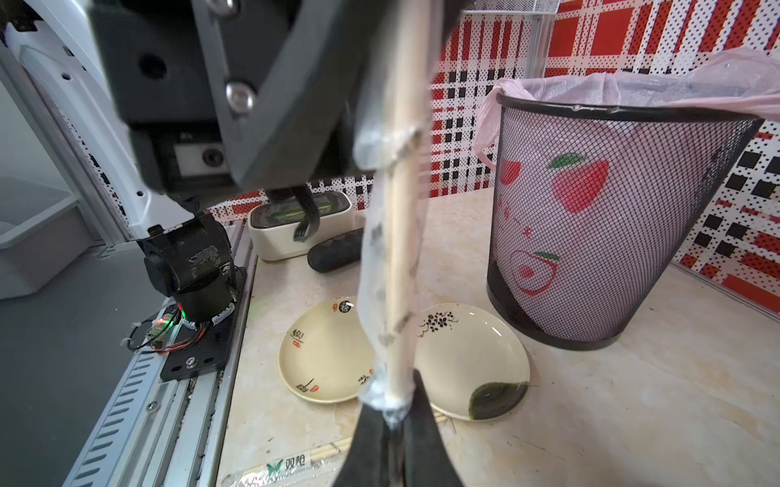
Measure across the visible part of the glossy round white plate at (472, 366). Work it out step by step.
True span: about 14.4 cm
Edge pixels: (472, 306), (472, 420)
Span in pixels = 420 - 306 = 114 px
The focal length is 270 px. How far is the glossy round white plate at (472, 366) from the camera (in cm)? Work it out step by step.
Distance from the camera = focal length * true span / span in pixels = 270 * 14.4 / 114 = 34.1 cm
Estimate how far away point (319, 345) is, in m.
0.365
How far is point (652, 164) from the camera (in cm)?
22.6
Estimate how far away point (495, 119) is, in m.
0.356
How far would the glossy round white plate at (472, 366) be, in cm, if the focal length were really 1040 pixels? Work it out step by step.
Distance from the camera = focal length * true span / span in pixels = 1040 * 14.4 / 114 = 131.4 cm
